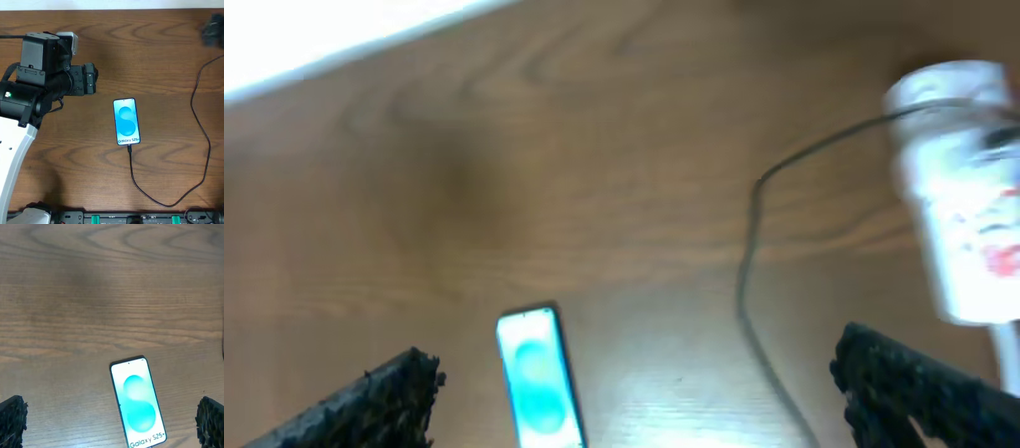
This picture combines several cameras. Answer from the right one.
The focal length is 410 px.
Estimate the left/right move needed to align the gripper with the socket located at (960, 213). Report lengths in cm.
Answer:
Best guess: 26.8 cm to the right.
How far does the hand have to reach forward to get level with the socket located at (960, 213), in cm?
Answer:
Approximately 22.0 cm.
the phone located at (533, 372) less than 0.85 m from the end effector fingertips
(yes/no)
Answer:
yes
